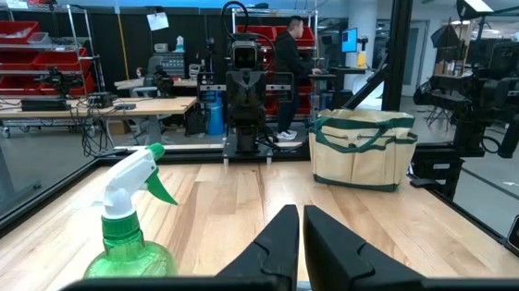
The bag @ column 363, row 139 is roughly 19.7 centimeters across.
Comparing how far the green nozzle cap @ column 157, row 151 and the bag @ column 363, row 139 are from the camera, the nearer is the green nozzle cap.
distance from the green nozzle cap @ column 157, row 151 to the bag @ column 363, row 139 is roughly 38.1 centimeters
